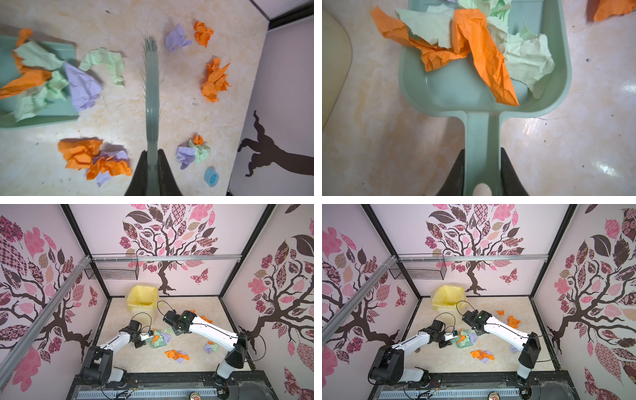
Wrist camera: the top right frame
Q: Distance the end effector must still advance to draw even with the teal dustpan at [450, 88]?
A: 0.048m
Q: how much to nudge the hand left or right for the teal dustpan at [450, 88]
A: 0.030m to the left
